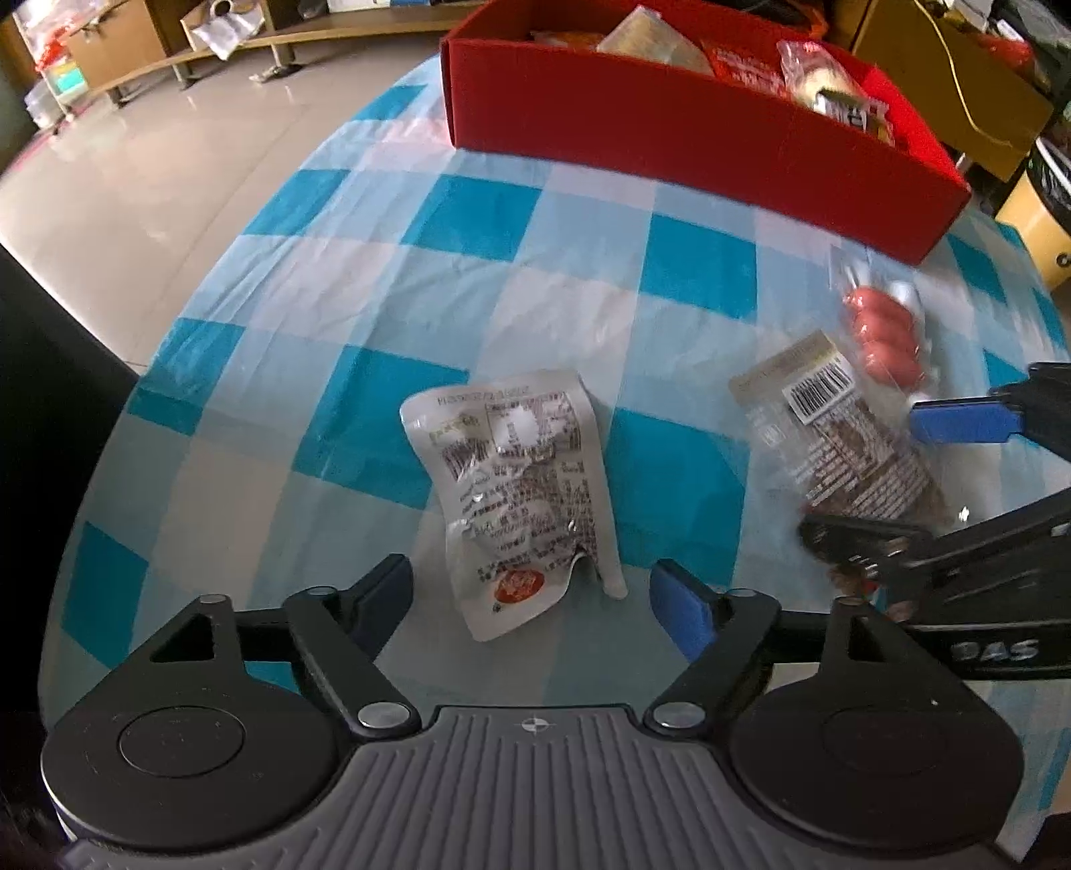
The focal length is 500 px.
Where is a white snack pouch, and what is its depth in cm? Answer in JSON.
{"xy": [519, 489], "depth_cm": 16.5}
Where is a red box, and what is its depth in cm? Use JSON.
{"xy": [670, 121], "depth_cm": 19.5}
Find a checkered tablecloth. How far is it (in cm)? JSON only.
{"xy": [469, 221], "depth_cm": 21.6}
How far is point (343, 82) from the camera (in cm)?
73.0
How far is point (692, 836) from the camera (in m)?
0.04
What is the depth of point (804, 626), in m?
0.09
